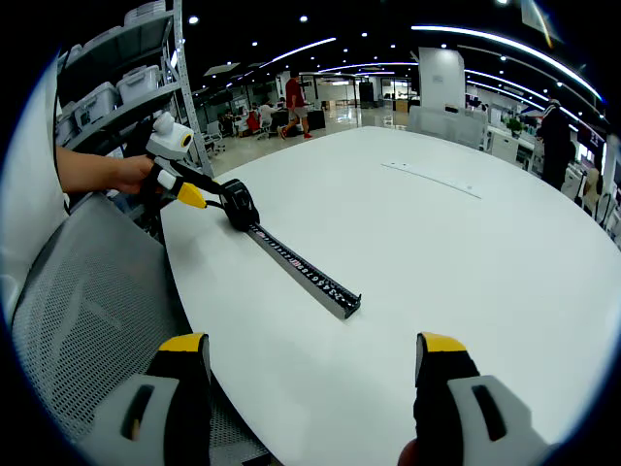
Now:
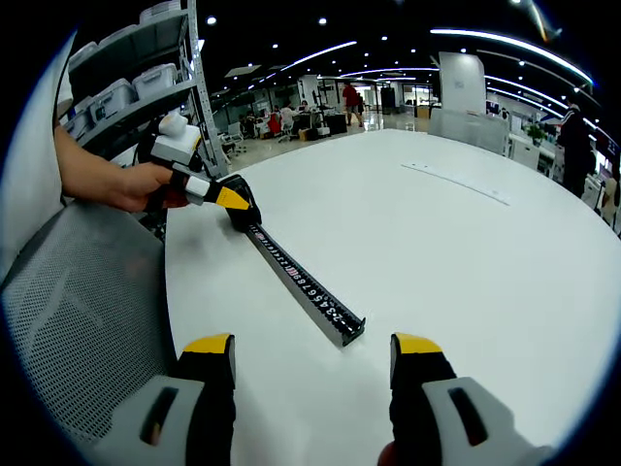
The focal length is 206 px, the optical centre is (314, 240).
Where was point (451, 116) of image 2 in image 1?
[430, 114]
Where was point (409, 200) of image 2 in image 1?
[390, 197]
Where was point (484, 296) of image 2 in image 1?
[457, 276]
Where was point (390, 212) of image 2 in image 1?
[373, 208]
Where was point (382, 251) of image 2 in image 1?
[369, 243]
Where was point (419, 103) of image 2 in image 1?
[398, 97]
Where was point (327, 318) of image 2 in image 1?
[330, 298]
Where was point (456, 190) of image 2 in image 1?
[432, 186]
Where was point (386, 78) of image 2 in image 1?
[365, 72]
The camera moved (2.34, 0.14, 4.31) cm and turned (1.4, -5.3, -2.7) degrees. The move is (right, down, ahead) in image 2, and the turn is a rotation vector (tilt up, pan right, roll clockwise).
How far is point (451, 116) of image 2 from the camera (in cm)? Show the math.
In image 1: (430, 114)
Lens distortion: too large to triangulate
Estimated depth ≈ 77.9 cm
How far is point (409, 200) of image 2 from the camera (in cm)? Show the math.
In image 1: (390, 197)
Lens distortion: too large to triangulate
Estimated depth ≈ 33.2 cm
